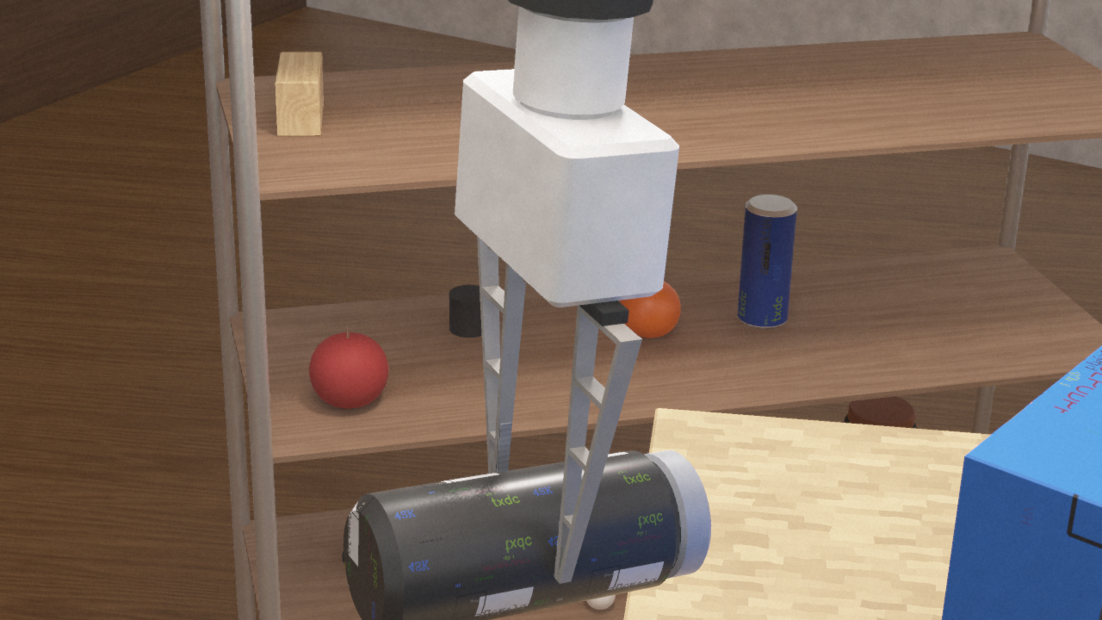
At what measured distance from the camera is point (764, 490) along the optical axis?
1.194 metres

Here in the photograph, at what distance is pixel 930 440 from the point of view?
4.128 ft

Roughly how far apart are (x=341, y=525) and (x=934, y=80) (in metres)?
0.800

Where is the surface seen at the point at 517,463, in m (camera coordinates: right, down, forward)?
(-0.049, 0.225, 2.676)

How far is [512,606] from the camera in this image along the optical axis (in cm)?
75.2

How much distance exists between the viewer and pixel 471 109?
28.32 inches

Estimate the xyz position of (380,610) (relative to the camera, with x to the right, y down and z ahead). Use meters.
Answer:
(-0.068, 0.120, 0.731)

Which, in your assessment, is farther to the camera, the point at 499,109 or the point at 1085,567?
the point at 499,109

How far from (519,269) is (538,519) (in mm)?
115

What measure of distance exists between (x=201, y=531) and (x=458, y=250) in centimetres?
101.4

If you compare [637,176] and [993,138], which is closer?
[637,176]

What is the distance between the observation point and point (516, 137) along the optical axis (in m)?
0.684

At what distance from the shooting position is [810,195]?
11.976 ft

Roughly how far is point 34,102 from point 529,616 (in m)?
2.500

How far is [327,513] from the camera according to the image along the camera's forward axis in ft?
6.727

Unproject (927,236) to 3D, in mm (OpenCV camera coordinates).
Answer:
(716, -140, 3474)

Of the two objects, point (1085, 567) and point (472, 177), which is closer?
point (1085, 567)

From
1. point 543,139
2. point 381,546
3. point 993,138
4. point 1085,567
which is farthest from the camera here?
point 993,138

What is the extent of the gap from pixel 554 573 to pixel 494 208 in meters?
0.155

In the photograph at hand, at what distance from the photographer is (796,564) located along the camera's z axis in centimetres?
111.6

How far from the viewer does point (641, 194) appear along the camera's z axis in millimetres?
670

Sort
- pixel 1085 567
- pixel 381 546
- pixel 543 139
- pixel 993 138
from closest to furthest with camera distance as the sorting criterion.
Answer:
1. pixel 1085 567
2. pixel 543 139
3. pixel 381 546
4. pixel 993 138

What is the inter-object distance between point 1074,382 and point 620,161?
0.587ft
